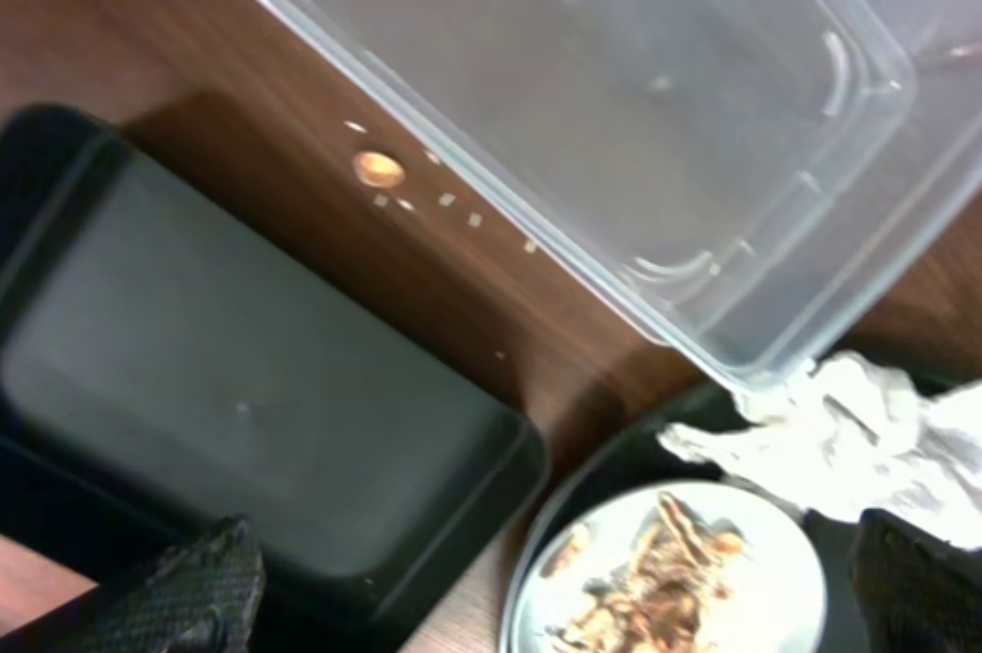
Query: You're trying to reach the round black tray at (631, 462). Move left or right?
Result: right
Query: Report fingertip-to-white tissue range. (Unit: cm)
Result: About 27.2 cm from the white tissue.
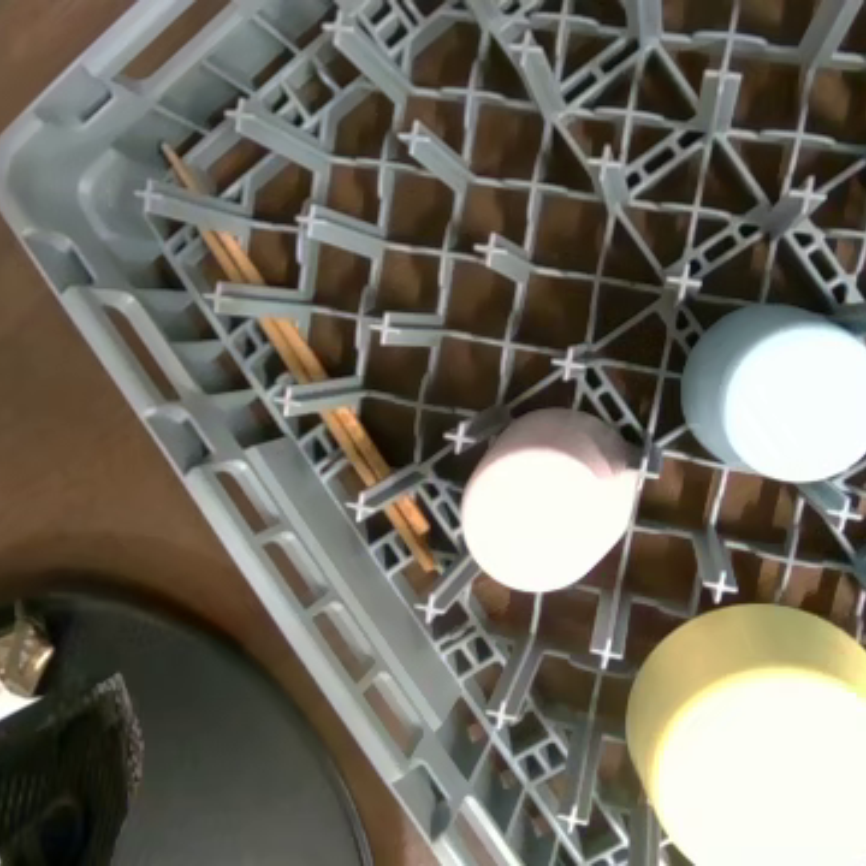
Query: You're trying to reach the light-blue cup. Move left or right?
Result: right
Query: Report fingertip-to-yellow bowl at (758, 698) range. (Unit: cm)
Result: About 24.4 cm from the yellow bowl.
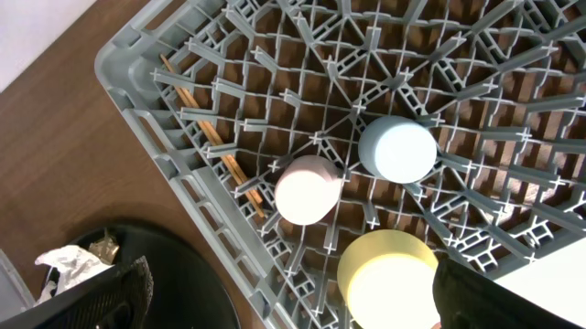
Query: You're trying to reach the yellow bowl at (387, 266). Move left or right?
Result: right
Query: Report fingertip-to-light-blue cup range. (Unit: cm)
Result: About 21.3 cm from the light-blue cup.
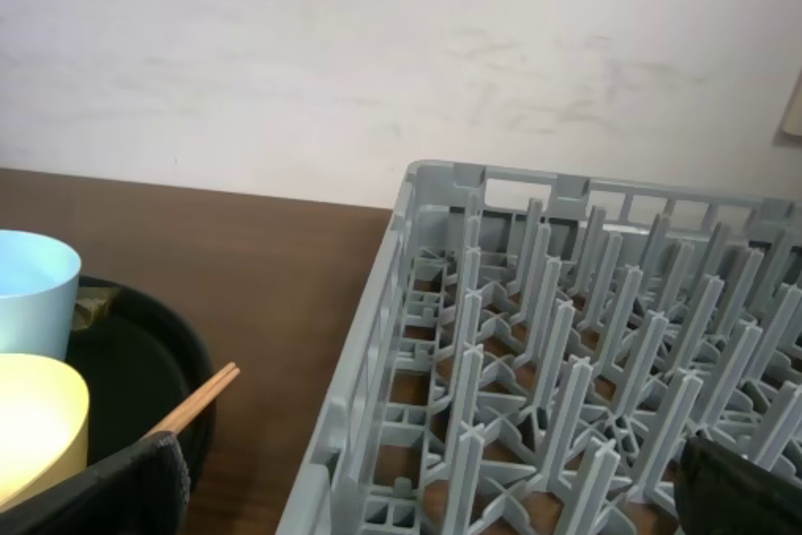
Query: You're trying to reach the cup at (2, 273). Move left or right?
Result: left
